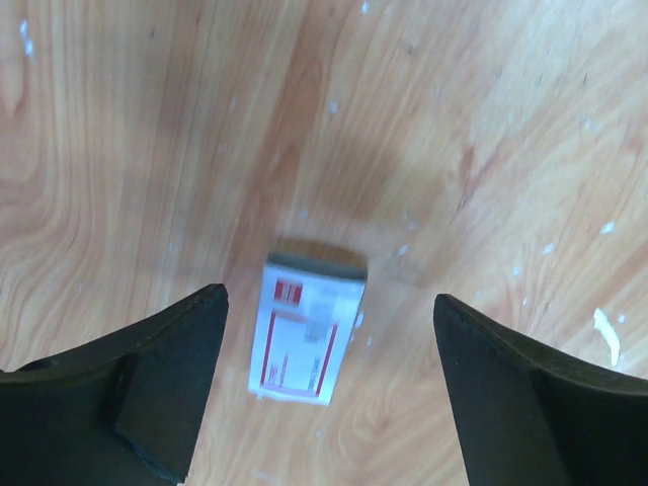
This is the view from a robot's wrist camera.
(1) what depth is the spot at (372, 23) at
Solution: About 11.6 centimeters from the camera.
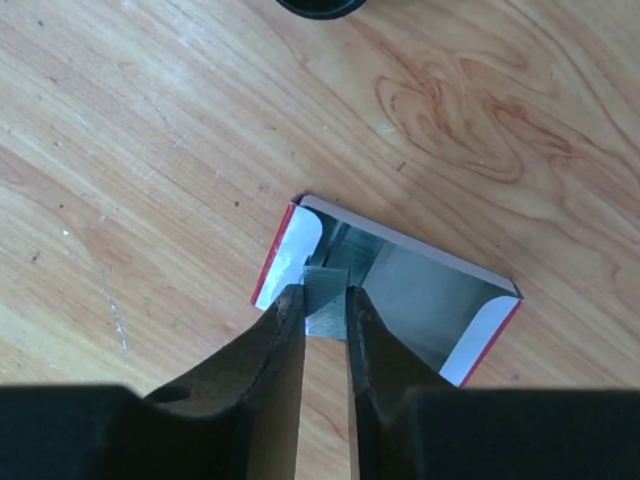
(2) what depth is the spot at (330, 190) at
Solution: About 14.7 centimeters from the camera.
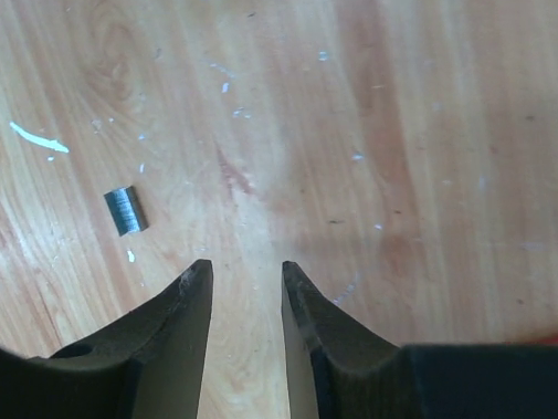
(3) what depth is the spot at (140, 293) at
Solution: About 21.6 centimeters from the camera.
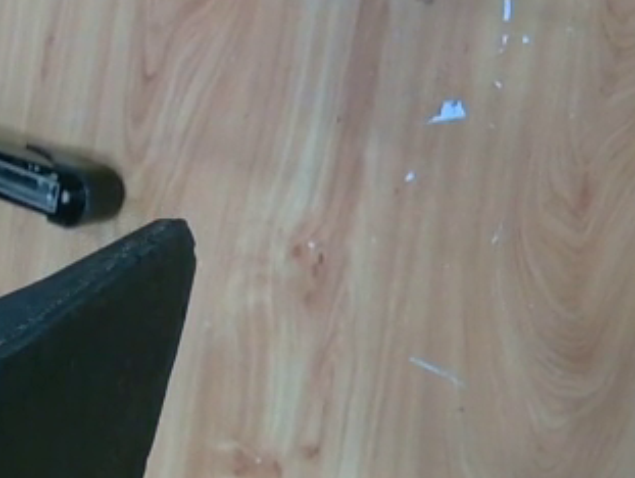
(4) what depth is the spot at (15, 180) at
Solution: About 36.9 centimeters from the camera.
